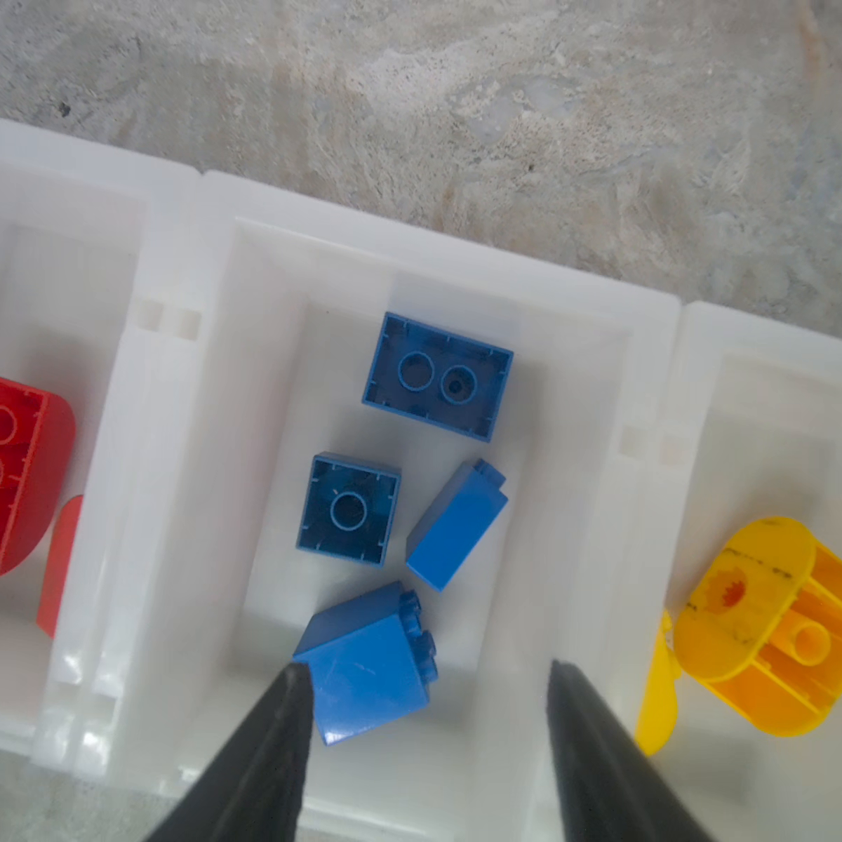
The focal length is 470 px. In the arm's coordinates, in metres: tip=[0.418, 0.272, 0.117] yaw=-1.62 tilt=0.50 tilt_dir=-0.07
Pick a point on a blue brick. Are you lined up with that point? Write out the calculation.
Blue brick: at (458, 518)
Going straight down, the gripper lands at: (424, 584)
Gap right in the image ~ 0.012 m
Gap up in the image ~ 0.021 m
Image right, in the arm's axes = (cos(yaw), sin(yaw)) = (cos(-1.62), sin(-1.62)) = (-0.049, -0.999)
Image up, in the arm's axes = (-sin(yaw), cos(yaw)) = (0.999, -0.049)
Move = gap right * image right + gap up * image up = 0.012 * (-0.049, -0.999) + 0.021 * (0.999, -0.049) = (0.020, -0.013) m
Goal = tip + move = (0.418, 0.272) + (0.020, -0.013) = (0.438, 0.259) m
Distance to move = sqrt(0.020**2 + (-0.013)**2) = 0.024 m
Lined up (within 0.02 m)? 0.024 >= 0.02, so no
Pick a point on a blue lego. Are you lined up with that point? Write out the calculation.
Blue lego: at (439, 375)
Going straight down, the gripper lands at: (424, 584)
Gap right in the image ~ 0.007 m
Gap up in the image ~ 0.067 m
Image right, in the arm's axes = (cos(yaw), sin(yaw)) = (cos(-1.62), sin(-1.62)) = (-0.049, -0.999)
Image up, in the arm's axes = (-sin(yaw), cos(yaw)) = (0.999, -0.049)
Move = gap right * image right + gap up * image up = 0.007 * (-0.049, -0.999) + 0.067 * (0.999, -0.049) = (0.067, -0.010) m
Goal = tip + move = (0.418, 0.272) + (0.067, -0.010) = (0.485, 0.262) m
Distance to move = sqrt(0.067**2 + (-0.010)**2) = 0.068 m
Lined up (within 0.02 m)? 0.068 >= 0.02, so no
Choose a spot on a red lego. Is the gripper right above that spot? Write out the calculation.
Red lego: at (4, 454)
Going straight down, the gripper lands at: (424, 584)
Gap right in the image ~ -0.151 m
Gap up in the image ~ 0.042 m
Image right, in the arm's axes = (cos(yaw), sin(yaw)) = (cos(-1.62), sin(-1.62)) = (-0.049, -0.999)
Image up, in the arm's axes = (-sin(yaw), cos(yaw)) = (0.999, -0.049)
Move = gap right * image right + gap up * image up = -0.151 * (-0.049, -0.999) + 0.042 * (0.999, -0.049) = (0.049, 0.149) m
Goal = tip + move = (0.418, 0.272) + (0.049, 0.149) = (0.467, 0.421) m
Distance to move = sqrt(0.049**2 + 0.149**2) = 0.157 m
Lined up (within 0.02 m)? 0.157 >= 0.02, so no
